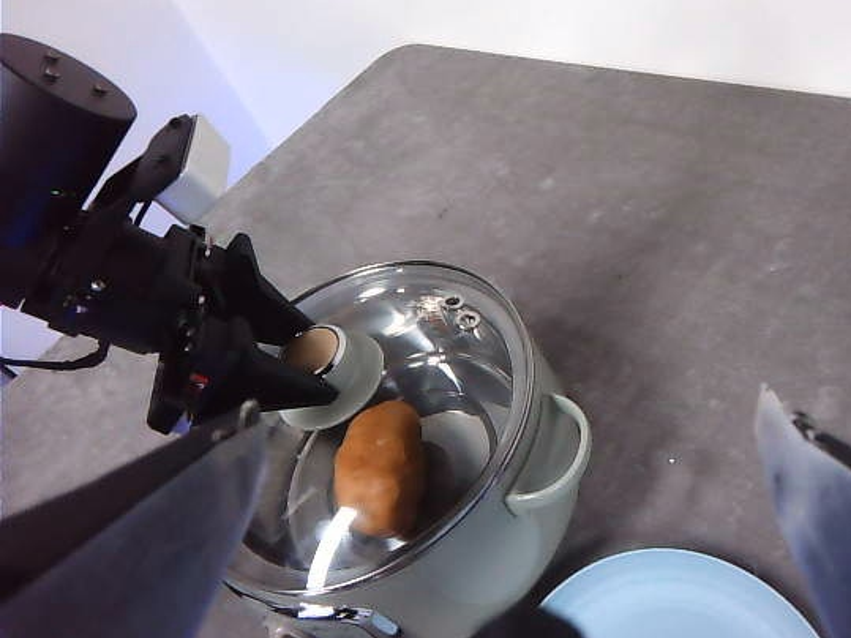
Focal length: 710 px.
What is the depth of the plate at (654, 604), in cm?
42.4
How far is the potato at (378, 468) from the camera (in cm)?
46.6
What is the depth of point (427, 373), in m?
0.554
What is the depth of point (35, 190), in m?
0.295
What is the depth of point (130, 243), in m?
0.344
